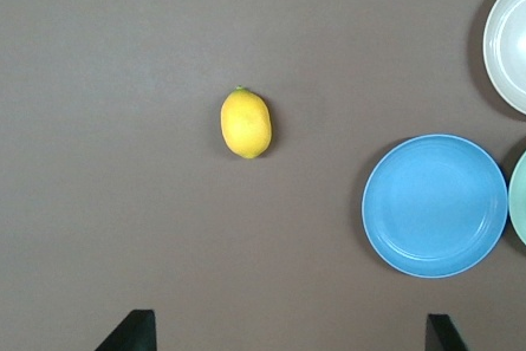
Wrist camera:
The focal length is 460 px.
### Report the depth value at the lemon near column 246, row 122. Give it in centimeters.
Roughly 56.0cm.

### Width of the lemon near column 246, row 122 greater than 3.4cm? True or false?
True.

